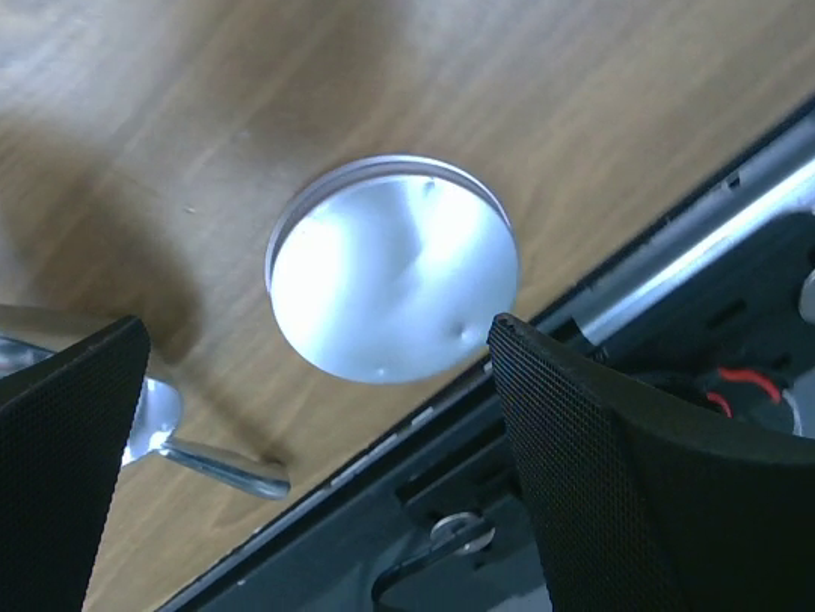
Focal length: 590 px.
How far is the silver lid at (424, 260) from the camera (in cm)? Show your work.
True size: about 7.9 cm
Opposite edges: (272, 299), (512, 239)
Apparent size = sqrt((512 - 272)^2 + (299 - 239)^2) = 247 px
Depth = focal length * true size / apparent size = 590 * 7.9 / 247 = 18.9 cm
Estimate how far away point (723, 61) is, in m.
0.176
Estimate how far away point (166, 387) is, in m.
0.185
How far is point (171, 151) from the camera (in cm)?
17.7
